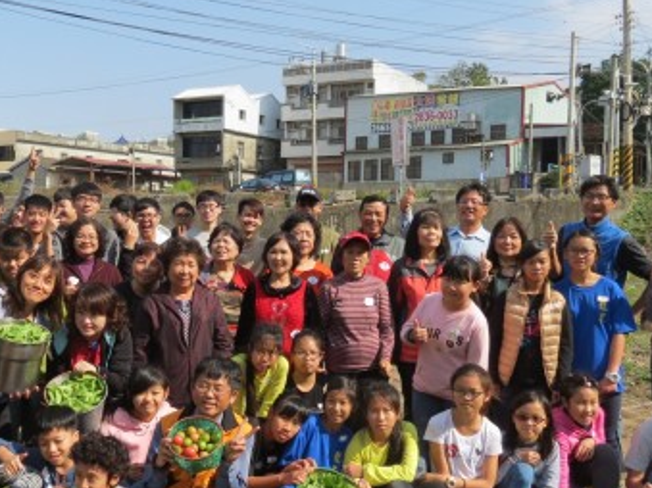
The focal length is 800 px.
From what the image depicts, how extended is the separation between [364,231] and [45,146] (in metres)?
43.8

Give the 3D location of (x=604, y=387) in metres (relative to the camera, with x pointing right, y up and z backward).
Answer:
(1.54, -0.80, -4.63)

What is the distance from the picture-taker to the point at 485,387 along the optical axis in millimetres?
4071

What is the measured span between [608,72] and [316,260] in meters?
39.0

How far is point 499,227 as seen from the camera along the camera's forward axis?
15.9 ft

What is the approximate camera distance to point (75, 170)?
38.1m

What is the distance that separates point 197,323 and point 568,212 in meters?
13.5

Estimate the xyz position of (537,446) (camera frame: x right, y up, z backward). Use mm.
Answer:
(1091, -1060, -4273)

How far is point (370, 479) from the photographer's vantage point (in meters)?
3.92

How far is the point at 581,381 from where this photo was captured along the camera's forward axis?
4.41 metres

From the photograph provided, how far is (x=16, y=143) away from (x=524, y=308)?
46.3 meters

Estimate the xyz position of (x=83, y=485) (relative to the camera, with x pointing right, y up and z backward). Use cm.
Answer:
(-101, -100, -319)

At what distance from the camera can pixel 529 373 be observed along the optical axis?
459cm

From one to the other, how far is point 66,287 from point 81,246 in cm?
57

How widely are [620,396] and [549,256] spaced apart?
98 cm

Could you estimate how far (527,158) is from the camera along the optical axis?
1553 inches

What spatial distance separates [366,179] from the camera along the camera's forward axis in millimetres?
45502

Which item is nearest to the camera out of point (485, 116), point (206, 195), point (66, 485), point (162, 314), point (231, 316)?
point (66, 485)

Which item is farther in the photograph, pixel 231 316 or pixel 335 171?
pixel 335 171

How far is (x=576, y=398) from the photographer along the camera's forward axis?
14.5 feet

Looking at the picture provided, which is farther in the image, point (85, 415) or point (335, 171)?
point (335, 171)

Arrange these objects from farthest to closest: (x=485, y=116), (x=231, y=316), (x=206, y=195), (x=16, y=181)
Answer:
(x=485, y=116), (x=16, y=181), (x=231, y=316), (x=206, y=195)

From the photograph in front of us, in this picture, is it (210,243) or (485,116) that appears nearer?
(210,243)
